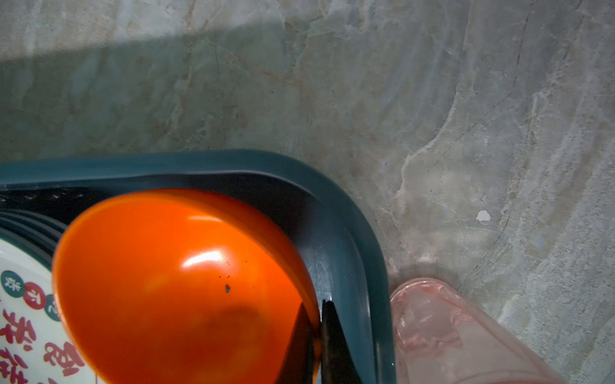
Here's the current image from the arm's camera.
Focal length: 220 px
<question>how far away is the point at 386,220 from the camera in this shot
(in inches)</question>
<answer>Approximately 5.7 in.</answer>
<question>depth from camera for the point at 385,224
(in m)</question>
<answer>Approximately 0.146 m.</answer>
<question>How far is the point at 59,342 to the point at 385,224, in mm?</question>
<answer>Around 229 mm.</answer>
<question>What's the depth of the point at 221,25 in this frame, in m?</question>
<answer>It's roughly 0.137 m from the lens.</answer>
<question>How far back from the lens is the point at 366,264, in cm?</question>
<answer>It's about 7.5 cm away.</answer>
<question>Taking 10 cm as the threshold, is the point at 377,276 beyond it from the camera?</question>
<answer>No.</answer>
